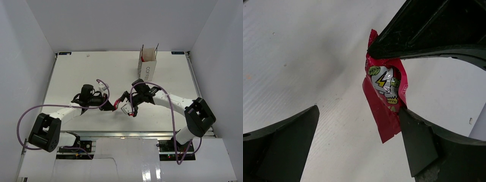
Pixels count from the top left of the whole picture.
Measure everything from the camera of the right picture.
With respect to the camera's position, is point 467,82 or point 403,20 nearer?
point 403,20

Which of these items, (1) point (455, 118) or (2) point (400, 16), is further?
(1) point (455, 118)

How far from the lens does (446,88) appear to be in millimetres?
418

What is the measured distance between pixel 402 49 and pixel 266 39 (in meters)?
0.152

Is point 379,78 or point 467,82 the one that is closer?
point 379,78

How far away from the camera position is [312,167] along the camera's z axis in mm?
225

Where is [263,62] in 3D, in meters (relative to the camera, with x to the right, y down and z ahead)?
(-0.116, -0.035, 0.170)

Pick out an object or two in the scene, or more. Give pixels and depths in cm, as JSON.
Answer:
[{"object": "snack", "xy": [385, 98], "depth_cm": 13.6}]

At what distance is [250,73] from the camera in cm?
16.4

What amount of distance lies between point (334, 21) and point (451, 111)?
43.7 cm

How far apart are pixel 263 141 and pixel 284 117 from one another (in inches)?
5.39

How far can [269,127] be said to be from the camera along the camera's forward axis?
0.088m

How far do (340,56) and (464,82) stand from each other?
44.5 cm

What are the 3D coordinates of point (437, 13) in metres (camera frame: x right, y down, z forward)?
(0.058, -0.064, 0.118)

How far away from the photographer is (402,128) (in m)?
0.138

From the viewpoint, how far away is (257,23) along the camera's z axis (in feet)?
0.527

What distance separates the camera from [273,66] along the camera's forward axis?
17.6 centimetres

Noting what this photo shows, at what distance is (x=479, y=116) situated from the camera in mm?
616
